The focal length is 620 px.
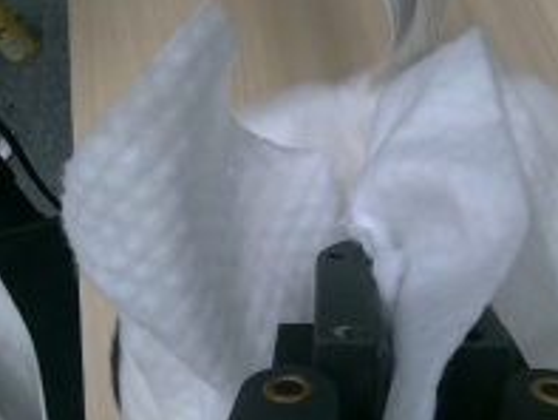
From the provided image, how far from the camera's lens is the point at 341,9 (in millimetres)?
291

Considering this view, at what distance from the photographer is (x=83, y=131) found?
29.0cm

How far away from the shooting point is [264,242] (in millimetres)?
128

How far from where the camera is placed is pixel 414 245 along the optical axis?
0.10 meters

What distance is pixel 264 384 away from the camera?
7.3 cm

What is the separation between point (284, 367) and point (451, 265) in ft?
0.10

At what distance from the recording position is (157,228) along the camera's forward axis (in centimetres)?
11.3

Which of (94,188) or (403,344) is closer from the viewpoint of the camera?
(403,344)

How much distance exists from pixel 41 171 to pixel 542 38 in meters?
0.99

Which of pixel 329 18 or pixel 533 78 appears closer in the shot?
pixel 533 78

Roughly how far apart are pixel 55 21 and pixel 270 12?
1.07 m

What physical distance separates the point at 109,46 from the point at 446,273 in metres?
0.26

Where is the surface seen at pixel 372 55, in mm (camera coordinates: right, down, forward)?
(43, -69, 278)

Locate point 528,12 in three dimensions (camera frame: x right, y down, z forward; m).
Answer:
(0.111, -0.087, 0.271)

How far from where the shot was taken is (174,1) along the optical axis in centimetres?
31.2

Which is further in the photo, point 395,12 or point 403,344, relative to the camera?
point 395,12

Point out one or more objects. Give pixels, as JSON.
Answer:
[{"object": "white wipe", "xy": [290, 228]}]

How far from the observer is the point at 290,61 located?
0.28 meters
